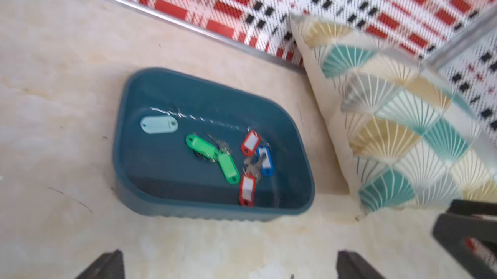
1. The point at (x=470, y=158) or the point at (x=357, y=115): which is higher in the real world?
point at (x=470, y=158)
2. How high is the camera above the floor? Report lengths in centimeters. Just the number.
28.9
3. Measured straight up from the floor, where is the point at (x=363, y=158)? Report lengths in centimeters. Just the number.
9.3
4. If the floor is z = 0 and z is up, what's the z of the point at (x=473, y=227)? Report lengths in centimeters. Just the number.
21.7
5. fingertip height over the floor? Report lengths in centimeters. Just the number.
19.5
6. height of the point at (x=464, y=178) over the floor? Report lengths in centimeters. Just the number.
12.8
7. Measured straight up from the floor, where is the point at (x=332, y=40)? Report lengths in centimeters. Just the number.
12.0
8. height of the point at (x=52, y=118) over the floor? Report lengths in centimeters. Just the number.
0.0
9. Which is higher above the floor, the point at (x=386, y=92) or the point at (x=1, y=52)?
point at (x=386, y=92)
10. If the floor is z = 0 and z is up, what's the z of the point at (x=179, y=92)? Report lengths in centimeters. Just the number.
4.1
